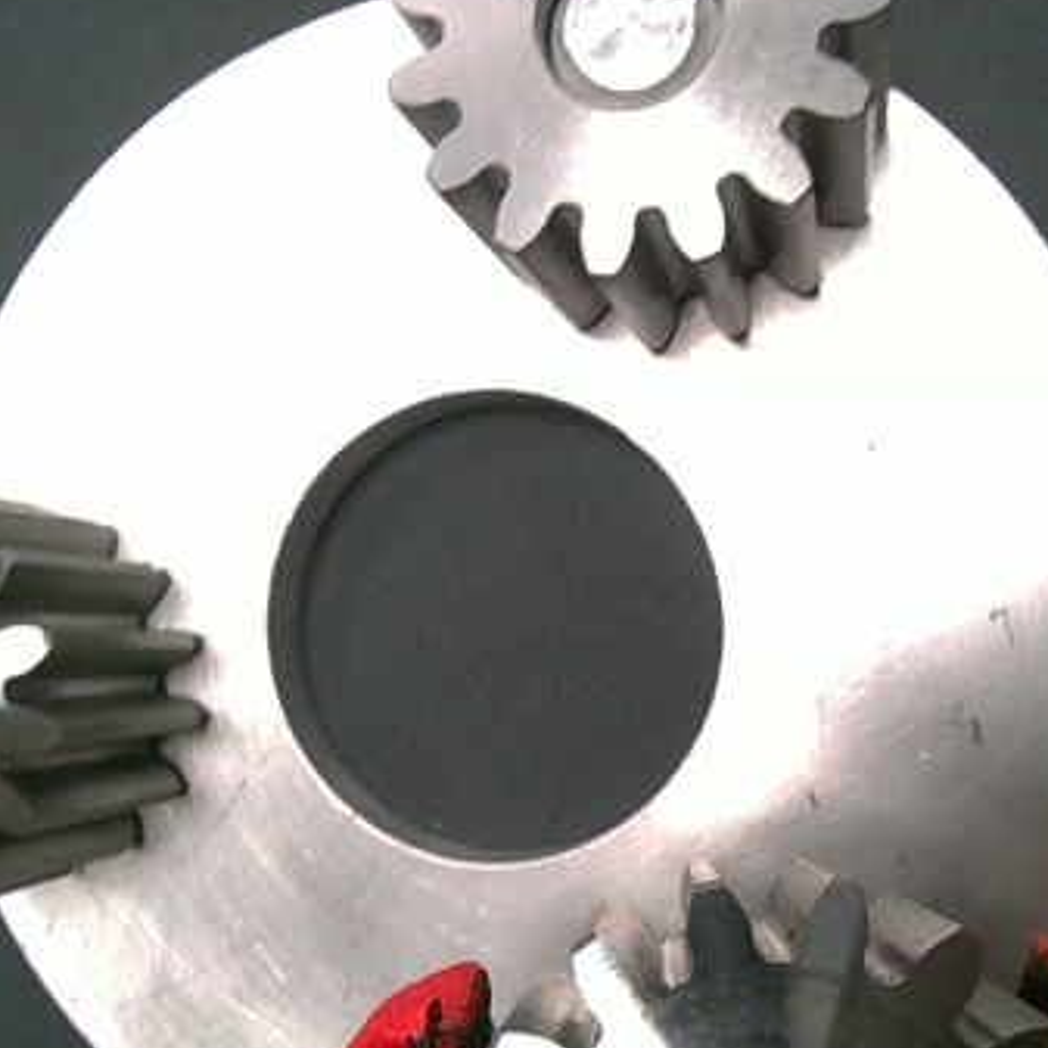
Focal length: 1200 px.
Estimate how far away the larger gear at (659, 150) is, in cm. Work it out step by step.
Real span ≈ 3.9 cm
Edge pixels: (436, 150), (875, 150)
Span in the image = 875 - 436 = 439 px
Distance from the camera = focal length · real span / span in the image = 1200 · 3.9 / 439 = 10.7 cm
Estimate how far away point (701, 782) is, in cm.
13.0
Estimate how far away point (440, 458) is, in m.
0.138
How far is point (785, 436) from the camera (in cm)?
12.7
